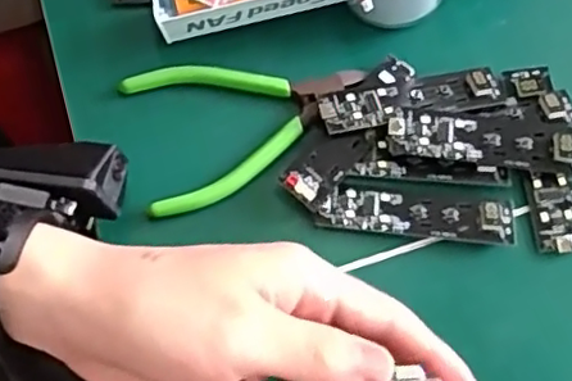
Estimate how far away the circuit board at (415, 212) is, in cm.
34.0
